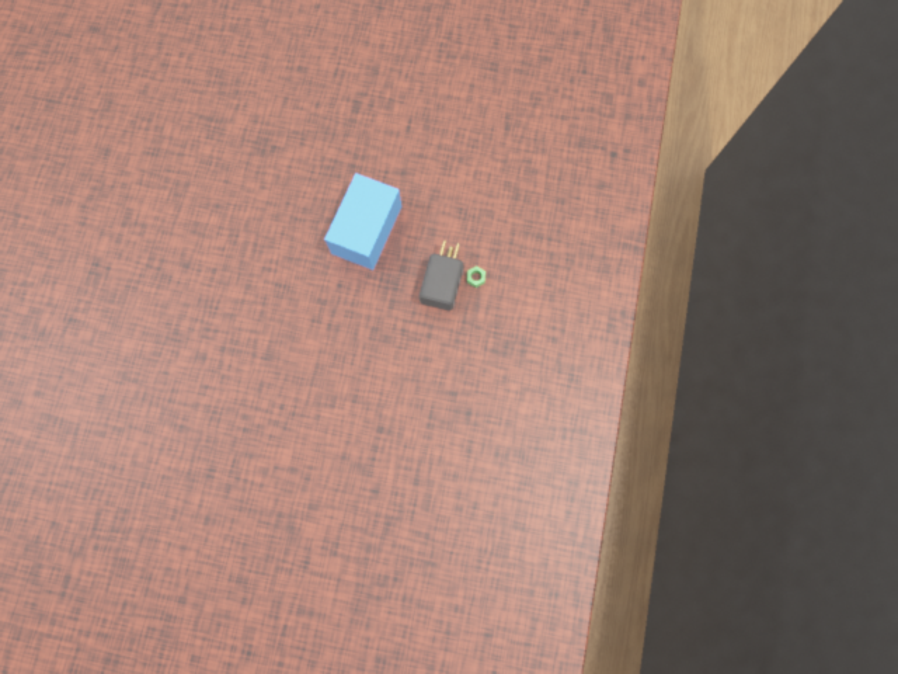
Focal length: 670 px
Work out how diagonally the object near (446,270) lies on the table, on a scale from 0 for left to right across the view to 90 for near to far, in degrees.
76
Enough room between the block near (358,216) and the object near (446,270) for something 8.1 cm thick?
no
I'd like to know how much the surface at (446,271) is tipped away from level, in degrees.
0
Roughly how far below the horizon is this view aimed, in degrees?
77
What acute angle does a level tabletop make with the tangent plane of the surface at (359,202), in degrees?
0
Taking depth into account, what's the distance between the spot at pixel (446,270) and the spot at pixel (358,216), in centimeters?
9.3
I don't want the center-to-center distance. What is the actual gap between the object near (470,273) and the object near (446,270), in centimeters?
0.5
